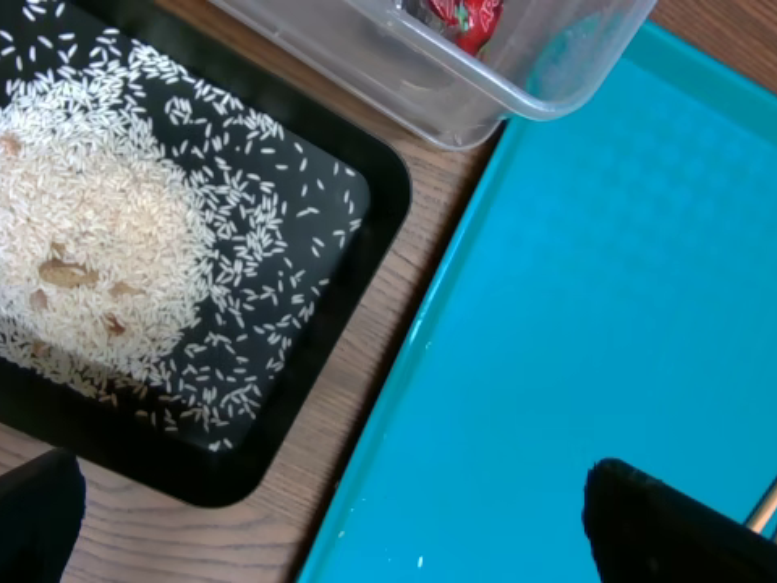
The teal tray at (632, 334) is on the left or the right of the end effector?

I'd say right.

How much approach distance remains between the fingertips and the teal tray at (632, 334), in mm?

Something like 190 millimetres.

Is the gripper currently to the right of the small brown food scrap at (63, 274), so that it must move left?

Yep

